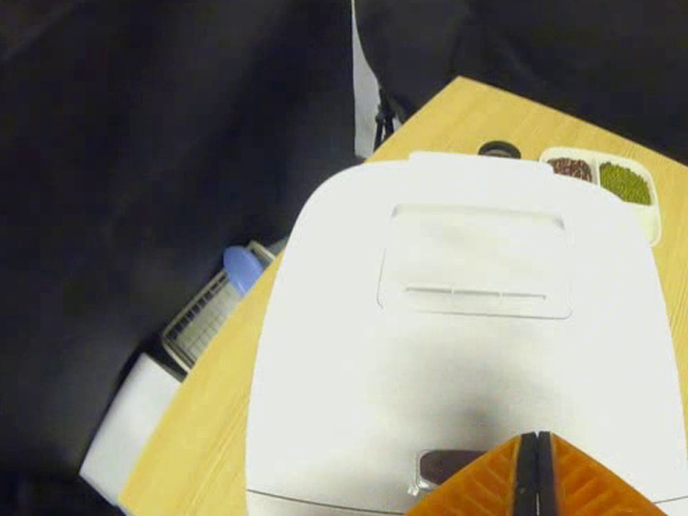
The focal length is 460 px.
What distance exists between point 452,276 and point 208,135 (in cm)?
69.8

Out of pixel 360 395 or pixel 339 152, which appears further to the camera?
pixel 339 152

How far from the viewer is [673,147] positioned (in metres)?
0.533

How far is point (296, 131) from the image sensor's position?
1.011 m

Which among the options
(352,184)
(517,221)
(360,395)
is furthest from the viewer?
(352,184)

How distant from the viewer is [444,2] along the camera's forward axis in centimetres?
70.4

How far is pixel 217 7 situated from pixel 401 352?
0.697 meters

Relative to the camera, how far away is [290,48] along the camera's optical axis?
812 mm

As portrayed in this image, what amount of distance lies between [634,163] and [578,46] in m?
0.240

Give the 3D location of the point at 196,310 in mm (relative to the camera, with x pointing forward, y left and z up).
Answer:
(1193, 423, -153)

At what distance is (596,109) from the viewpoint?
603mm

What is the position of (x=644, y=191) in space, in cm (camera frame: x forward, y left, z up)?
(45.6, -36.5, 10.0)

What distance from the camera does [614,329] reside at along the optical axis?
19.6cm

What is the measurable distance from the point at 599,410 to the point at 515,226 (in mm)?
128

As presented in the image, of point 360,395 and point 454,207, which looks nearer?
point 360,395

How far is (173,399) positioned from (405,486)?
352mm

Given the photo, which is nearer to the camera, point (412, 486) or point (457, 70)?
point (412, 486)

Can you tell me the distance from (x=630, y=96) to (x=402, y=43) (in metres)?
0.517

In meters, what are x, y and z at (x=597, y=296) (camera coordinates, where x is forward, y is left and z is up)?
(0.209, -0.134, -0.024)

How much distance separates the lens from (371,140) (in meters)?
1.266

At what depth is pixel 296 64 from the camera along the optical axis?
2.817ft

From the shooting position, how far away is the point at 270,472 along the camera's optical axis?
197 mm

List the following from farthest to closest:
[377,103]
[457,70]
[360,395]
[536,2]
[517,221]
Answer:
[377,103]
[457,70]
[536,2]
[517,221]
[360,395]
